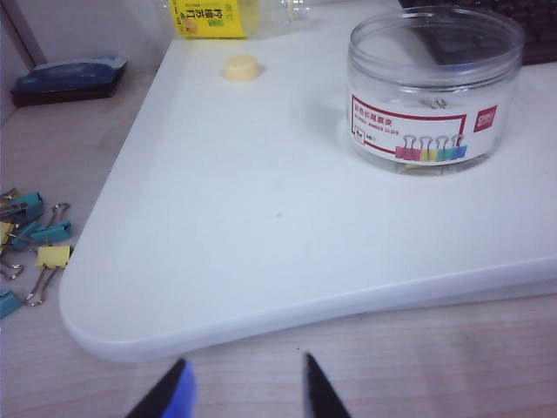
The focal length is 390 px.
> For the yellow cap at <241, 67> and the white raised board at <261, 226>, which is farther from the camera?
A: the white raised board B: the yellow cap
B: the yellow cap
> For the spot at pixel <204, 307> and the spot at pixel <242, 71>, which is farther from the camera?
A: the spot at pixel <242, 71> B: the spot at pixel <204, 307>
A: the spot at pixel <242, 71>
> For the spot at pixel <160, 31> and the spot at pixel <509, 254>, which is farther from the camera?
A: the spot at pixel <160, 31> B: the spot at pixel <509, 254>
A: the spot at pixel <160, 31>
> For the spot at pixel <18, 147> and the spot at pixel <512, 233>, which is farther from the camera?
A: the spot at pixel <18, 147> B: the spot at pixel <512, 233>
A: the spot at pixel <18, 147>
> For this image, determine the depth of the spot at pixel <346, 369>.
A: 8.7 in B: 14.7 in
A: 8.7 in
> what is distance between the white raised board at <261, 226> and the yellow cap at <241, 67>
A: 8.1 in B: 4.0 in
A: 8.1 in
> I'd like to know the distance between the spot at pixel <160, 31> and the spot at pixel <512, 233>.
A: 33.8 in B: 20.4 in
B: 20.4 in
